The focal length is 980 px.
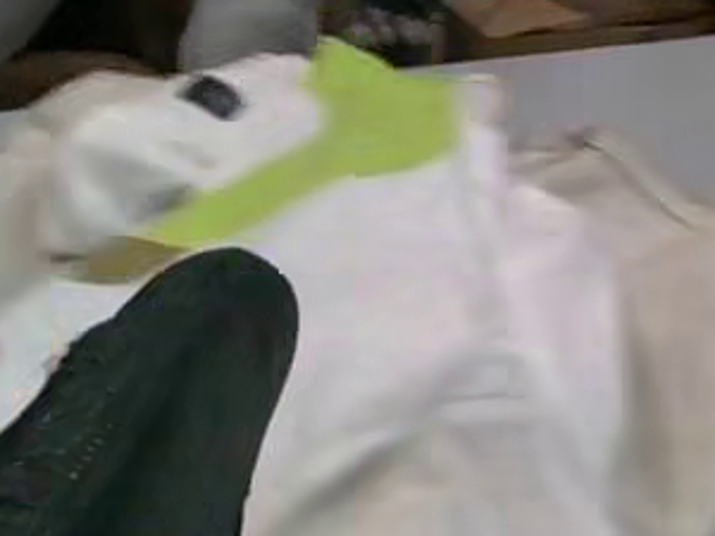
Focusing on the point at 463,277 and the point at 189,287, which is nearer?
the point at 189,287

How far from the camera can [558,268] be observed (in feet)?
0.979

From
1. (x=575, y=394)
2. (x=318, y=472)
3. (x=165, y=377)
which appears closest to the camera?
(x=165, y=377)

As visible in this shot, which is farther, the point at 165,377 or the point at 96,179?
the point at 96,179

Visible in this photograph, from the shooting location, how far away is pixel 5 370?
0.208 metres

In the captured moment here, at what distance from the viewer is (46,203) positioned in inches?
13.06

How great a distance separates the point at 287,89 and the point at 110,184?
11.6 centimetres

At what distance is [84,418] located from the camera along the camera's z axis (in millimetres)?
71

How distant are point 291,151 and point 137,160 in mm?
55

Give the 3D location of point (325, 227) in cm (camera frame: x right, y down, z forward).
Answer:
(-0.8, -1.1, 27.2)

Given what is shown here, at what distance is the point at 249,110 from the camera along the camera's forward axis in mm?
411

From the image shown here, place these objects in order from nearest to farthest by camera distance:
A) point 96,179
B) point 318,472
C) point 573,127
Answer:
1. point 318,472
2. point 96,179
3. point 573,127

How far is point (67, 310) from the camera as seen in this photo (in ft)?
0.747

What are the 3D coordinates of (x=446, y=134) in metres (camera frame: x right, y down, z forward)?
(0.034, -0.050, 0.364)

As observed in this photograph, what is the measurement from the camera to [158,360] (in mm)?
76

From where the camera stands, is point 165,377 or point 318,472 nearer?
point 165,377

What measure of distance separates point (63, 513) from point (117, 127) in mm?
312

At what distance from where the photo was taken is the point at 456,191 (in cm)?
31.2

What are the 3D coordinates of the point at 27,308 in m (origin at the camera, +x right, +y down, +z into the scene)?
(-0.071, 0.009, 0.227)

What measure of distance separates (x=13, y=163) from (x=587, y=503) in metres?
0.221

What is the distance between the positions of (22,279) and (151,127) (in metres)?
0.082

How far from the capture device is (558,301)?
283 millimetres

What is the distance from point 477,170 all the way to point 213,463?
0.860ft
